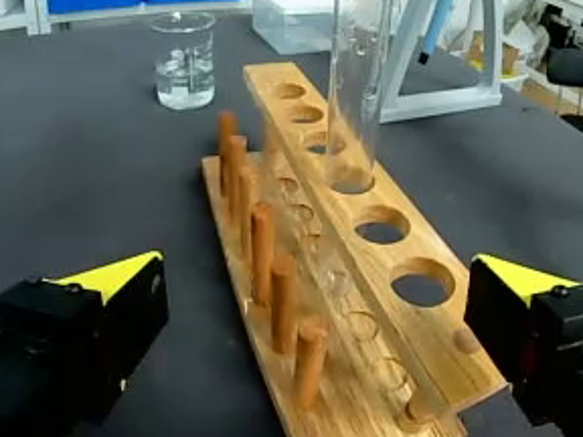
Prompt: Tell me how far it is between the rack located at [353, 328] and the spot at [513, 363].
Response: 128 mm

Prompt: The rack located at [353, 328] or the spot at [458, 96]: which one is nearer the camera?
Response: The rack located at [353, 328]

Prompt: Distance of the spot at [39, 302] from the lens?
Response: 73 mm

